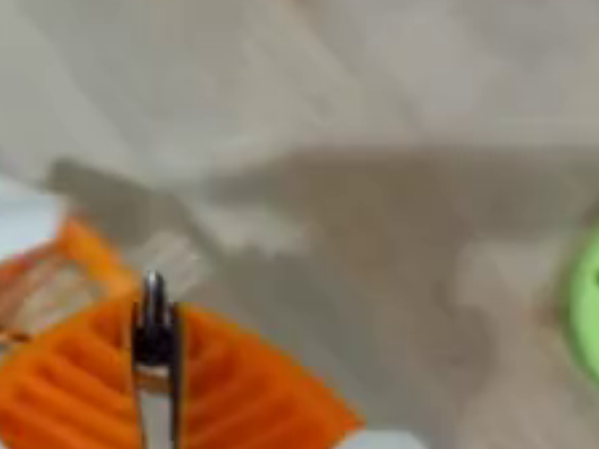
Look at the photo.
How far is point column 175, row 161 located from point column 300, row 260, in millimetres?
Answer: Somewhere around 66 millimetres.
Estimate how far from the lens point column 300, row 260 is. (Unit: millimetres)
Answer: Close to 406 millimetres.
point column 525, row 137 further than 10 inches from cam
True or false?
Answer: True
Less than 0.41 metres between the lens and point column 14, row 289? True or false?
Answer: True
